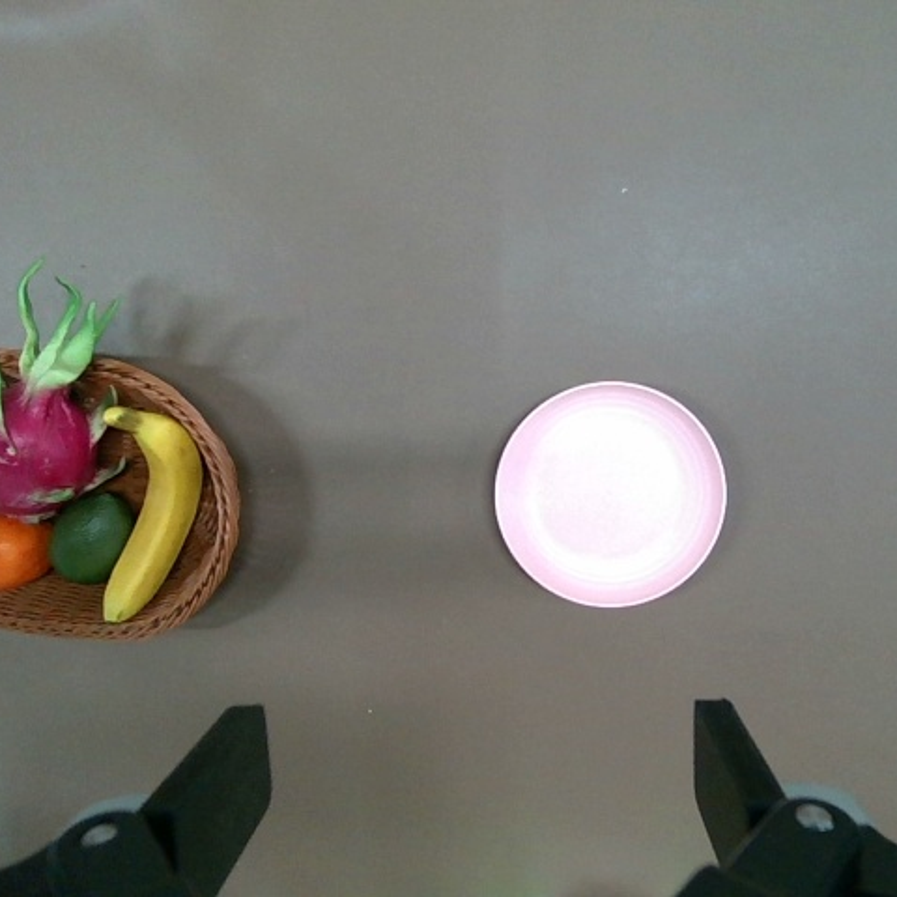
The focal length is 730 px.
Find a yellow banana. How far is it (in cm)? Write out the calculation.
Pixel: (170, 449)
Endpoints: (152, 413), (152, 597)
Span in pixels = 597 − 413 = 184 px
Actual span ≈ 16.1 cm
Depth = focal length × actual span ÷ span in pixels = 730 × 16.1 ÷ 184 = 63.9 cm
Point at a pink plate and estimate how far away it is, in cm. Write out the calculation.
Pixel: (610, 475)
Endpoints: (530, 414), (690, 574)
Span in pixels = √((690 − 530)² + (574 − 414)²) = 226 px
Actual span ≈ 19.5 cm
Depth = focal length × actual span ÷ span in pixels = 730 × 19.5 ÷ 226 = 63.0 cm
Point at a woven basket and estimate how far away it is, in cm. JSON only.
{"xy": [49, 606], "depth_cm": 63.5}
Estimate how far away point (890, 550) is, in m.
0.63
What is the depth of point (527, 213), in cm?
60.8
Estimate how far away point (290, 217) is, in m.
0.62
